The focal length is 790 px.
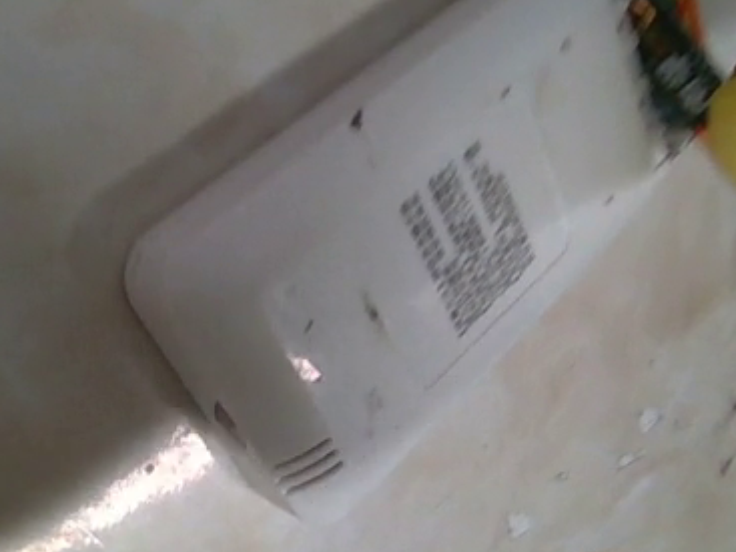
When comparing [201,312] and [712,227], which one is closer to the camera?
[201,312]

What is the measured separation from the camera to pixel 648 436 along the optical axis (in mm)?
200

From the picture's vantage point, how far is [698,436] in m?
0.215

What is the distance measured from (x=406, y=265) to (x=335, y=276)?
1.3 cm

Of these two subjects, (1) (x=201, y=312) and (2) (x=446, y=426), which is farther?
(2) (x=446, y=426)

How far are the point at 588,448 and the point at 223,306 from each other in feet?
0.367

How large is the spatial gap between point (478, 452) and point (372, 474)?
0.046 meters

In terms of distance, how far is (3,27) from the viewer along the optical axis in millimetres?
96

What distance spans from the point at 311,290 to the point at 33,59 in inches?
1.88

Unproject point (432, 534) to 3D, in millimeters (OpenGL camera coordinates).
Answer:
(12, -51, -155)

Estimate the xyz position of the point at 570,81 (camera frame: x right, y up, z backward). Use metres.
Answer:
(0.034, 0.033, -0.139)

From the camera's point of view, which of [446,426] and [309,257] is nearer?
[309,257]

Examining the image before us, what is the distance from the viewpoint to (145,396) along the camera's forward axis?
11.3 cm

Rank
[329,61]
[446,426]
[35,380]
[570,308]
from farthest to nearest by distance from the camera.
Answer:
1. [570,308]
2. [446,426]
3. [329,61]
4. [35,380]

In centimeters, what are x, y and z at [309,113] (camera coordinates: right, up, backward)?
(-0.9, 2.5, -12.5)

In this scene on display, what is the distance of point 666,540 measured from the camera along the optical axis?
0.211m

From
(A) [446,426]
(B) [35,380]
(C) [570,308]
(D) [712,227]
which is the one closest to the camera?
(B) [35,380]

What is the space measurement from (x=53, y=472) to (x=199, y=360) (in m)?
0.026

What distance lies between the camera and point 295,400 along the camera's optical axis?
0.361ft

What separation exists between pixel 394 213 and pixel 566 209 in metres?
0.039

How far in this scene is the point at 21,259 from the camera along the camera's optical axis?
0.100 metres

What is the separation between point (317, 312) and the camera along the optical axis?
0.362 feet

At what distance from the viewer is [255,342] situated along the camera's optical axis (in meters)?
0.106
